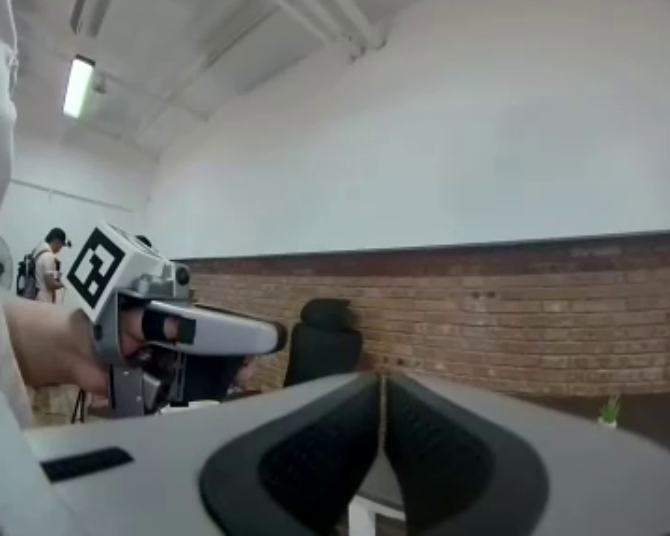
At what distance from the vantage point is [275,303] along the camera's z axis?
2.073 meters

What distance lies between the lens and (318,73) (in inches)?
74.85

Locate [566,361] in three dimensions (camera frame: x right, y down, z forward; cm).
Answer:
(94.0, 41.8, 92.0)

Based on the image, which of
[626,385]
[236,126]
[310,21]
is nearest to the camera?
[626,385]

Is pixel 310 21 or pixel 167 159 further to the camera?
pixel 167 159

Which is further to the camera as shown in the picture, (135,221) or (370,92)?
(135,221)

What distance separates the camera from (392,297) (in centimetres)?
147.8

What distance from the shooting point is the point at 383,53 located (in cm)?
151.9

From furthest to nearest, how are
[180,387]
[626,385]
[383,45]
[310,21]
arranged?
[383,45], [310,21], [626,385], [180,387]

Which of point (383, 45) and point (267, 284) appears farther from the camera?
point (267, 284)

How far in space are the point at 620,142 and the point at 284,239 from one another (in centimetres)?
188.4

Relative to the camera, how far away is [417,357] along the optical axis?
1354mm

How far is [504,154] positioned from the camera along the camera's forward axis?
102.3 cm

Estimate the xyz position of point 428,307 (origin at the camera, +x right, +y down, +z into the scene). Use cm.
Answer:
(45.9, 20.1, 134.8)

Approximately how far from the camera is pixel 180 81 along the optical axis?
253.4cm

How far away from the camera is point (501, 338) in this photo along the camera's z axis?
110.9 centimetres

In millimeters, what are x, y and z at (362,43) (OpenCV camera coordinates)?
(147, -1540, 1592)

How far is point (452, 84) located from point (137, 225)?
15.272 ft

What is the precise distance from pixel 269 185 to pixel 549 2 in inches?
84.87

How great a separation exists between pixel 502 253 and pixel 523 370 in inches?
21.09

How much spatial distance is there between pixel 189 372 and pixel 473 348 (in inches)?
49.11

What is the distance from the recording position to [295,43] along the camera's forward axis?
6.420ft

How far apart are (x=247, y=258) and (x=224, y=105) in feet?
6.262
